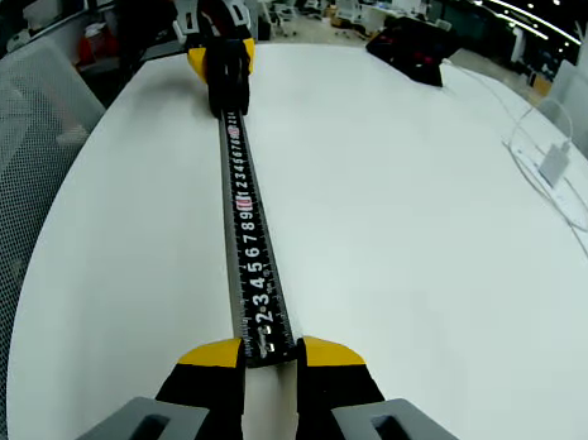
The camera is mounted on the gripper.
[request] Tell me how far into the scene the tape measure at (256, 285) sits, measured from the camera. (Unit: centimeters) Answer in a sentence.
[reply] The z-distance from the camera to the tape measure at (256, 285) is 14.1 cm.
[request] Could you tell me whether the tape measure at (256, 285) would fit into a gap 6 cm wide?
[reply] yes
